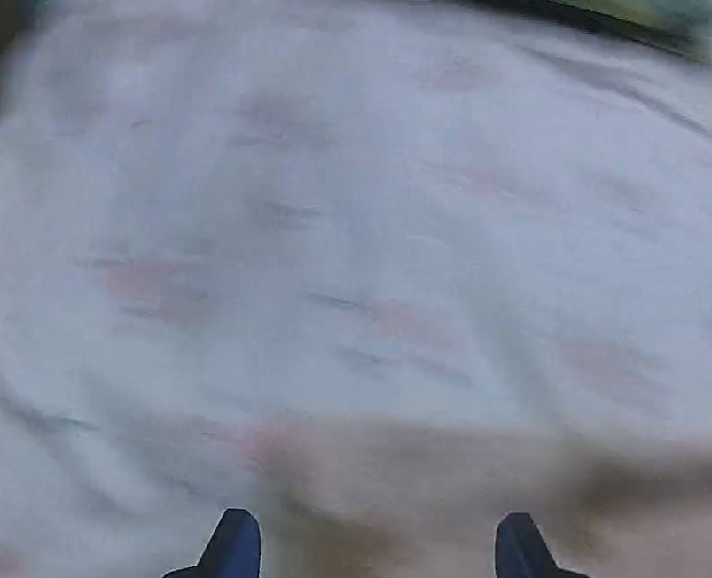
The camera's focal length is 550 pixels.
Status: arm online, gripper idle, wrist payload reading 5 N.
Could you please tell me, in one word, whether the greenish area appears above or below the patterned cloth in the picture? Above
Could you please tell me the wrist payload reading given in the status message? The wrist payload reading is 5 N.
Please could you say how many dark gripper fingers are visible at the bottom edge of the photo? Two gripper fingers.
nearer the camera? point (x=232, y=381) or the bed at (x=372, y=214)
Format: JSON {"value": "point (x=232, y=381)"}
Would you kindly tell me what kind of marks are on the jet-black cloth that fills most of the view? The cloth is whitish, with blurry pinkish marks.
